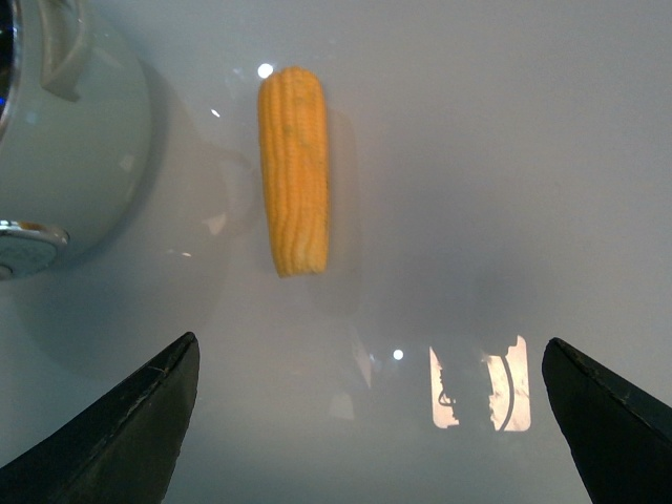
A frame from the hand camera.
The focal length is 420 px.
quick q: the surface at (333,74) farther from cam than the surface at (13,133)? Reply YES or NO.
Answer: YES
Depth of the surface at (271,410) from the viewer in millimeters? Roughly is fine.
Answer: 335 mm
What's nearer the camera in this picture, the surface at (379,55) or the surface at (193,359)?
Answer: The surface at (193,359)
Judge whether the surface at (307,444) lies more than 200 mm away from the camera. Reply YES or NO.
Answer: YES
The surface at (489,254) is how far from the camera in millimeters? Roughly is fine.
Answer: 306 mm
